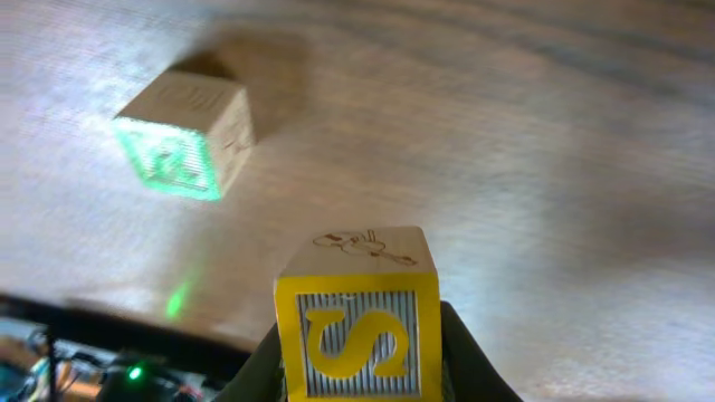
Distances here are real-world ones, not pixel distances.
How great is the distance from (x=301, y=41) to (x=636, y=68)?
97mm

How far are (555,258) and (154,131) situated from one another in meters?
0.168

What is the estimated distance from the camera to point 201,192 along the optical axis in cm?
12.7

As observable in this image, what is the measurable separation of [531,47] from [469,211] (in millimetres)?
70

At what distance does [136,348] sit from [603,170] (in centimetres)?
39.7

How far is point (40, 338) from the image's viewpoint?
35.1 cm

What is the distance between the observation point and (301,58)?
0.116 meters

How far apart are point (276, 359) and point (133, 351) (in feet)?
1.141

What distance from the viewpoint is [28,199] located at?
21.5cm

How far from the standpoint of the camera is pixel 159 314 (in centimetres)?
32.0

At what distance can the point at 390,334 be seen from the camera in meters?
0.071

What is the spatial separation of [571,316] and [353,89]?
0.562 feet

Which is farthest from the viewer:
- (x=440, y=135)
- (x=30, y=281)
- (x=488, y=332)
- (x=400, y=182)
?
(x=30, y=281)

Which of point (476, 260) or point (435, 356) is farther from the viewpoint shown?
point (476, 260)

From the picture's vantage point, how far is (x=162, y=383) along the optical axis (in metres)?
0.326

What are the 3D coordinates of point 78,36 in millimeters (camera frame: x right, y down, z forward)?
(-98, -58, 126)

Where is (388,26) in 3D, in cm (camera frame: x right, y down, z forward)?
(0.9, -5.0, 10.4)

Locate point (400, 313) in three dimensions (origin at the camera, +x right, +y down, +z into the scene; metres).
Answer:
(0.008, 0.022, 0.070)

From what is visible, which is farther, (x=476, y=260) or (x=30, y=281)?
(x=30, y=281)

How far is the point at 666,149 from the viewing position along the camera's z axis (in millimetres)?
115

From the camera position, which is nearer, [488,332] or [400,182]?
[400,182]

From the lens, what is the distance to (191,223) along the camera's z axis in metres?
0.201

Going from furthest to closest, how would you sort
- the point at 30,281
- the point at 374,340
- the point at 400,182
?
the point at 30,281, the point at 400,182, the point at 374,340
